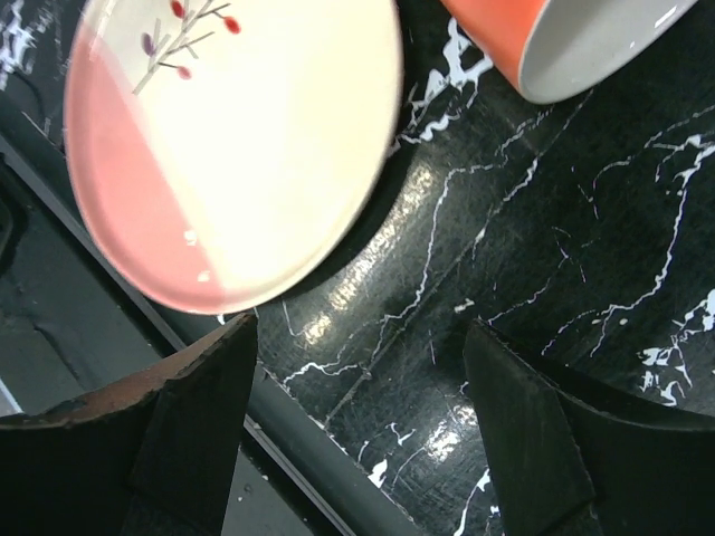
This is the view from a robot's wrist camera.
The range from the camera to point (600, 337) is 16.1 cm.
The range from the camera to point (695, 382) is 14.9 cm.
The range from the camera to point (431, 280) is 18.6 cm.
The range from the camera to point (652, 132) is 15.2 cm.
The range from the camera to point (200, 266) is 22.5 cm.
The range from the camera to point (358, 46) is 18.6 cm.
